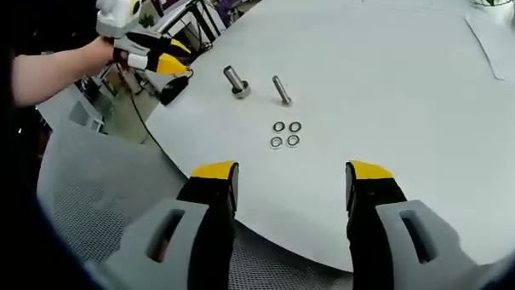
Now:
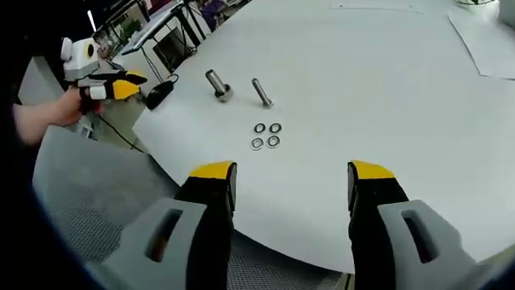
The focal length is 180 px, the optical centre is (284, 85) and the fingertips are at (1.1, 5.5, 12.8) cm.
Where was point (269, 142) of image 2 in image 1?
[288, 141]
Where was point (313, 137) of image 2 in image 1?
[333, 137]
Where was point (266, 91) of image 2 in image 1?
[286, 89]
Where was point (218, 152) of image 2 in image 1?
[233, 150]
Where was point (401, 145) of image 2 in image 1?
[414, 147]
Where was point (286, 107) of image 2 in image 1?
[306, 104]
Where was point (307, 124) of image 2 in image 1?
[327, 124]
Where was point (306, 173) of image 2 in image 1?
[325, 174]
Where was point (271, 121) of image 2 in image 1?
[290, 120]
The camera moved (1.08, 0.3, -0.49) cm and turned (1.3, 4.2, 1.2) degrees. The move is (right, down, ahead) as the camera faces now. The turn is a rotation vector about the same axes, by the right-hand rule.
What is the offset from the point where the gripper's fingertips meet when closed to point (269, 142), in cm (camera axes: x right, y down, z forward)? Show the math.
Same point in image 1: (288, 141)
Lens distortion: small
Corrected for the turn = (288, 141) rotated by (-1.3, -4.2, -1.2) degrees = (276, 146)
Shift in x = 276 - 269 = 7 px, too small to triangulate
Estimated depth: about 24.9 cm
Right of the camera: about -2.2 cm
Down from the camera: about 8.3 cm
From the fingertips = (right, down, depth) - fingertips = (-2.2, 8.3, 24.9) - (1.1, 5.5, 12.8) = (-3.3, 2.8, 12.1) cm
Between the fingers? no
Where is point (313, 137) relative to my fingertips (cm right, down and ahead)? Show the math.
Same point in image 1: (333, 137)
Lens distortion: small
Corrected for the turn = (333, 137) rotated by (-1.3, -4.2, -1.2) degrees = (320, 140)
Shift in x = 320 - 313 = 7 px, too small to triangulate
Estimated depth: about 23.4 cm
Right of the camera: about 4.0 cm
Down from the camera: about 7.1 cm
From the fingertips = (right, down, depth) - fingertips = (4.0, 7.1, 23.4) - (1.1, 5.5, 12.8) = (2.9, 1.6, 10.6) cm
Between the fingers? no
